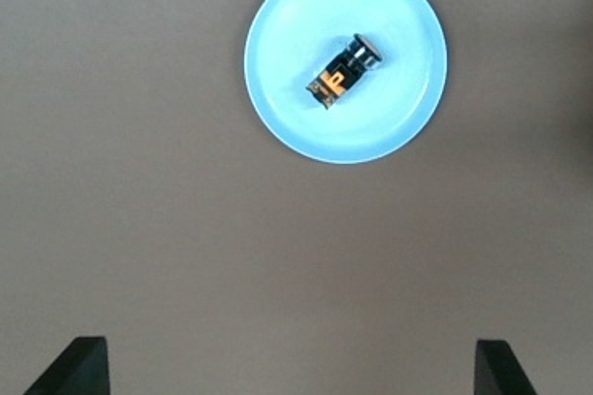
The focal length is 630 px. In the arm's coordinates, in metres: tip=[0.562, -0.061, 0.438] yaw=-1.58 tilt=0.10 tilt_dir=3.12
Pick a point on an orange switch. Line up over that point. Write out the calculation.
Orange switch: pixel (346, 69)
Going straight down, the gripper lands at: (321, 117)
Error right in the picture ≈ 0.024 m
Error up in the picture ≈ 0.048 m
Picture right, in the arm's axes = (cos(yaw), sin(yaw)) = (cos(-1.58), sin(-1.58)) = (-0.009, -1.000)
Picture up, in the arm's axes = (-sin(yaw), cos(yaw)) = (1.000, -0.009)
Move = error right * picture right + error up * picture up = 0.024 * (-0.009, -1.000) + 0.048 * (1.000, -0.009) = (0.048, -0.024) m
Goal = tip + move = (0.562, -0.061) + (0.048, -0.024) = (0.610, -0.085) m
Distance to move = sqrt(0.048^2 + (-0.024)^2) = 0.054 m
Lined up before moving (within 0.02 m)? 0.054 >= 0.02, so no
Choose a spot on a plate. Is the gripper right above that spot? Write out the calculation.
Plate: pixel (293, 114)
Going straight down, the gripper lands at: (321, 117)
Error right in the picture ≈ -0.027 m
Error up in the picture ≈ 0.004 m
Picture right, in the arm's axes = (cos(yaw), sin(yaw)) = (cos(-1.58), sin(-1.58)) = (-0.009, -1.000)
Picture up, in the arm's axes = (-sin(yaw), cos(yaw)) = (1.000, -0.009)
Move = error right * picture right + error up * picture up = -0.027 * (-0.009, -1.000) + 0.004 * (1.000, -0.009) = (0.004, 0.027) m
Goal = tip + move = (0.562, -0.061) + (0.004, 0.027) = (0.566, -0.034) m
Distance to move = sqrt(0.004^2 + 0.027^2) = 0.027 m
Lined up (within 0.02 m)? 0.027 >= 0.02, so no
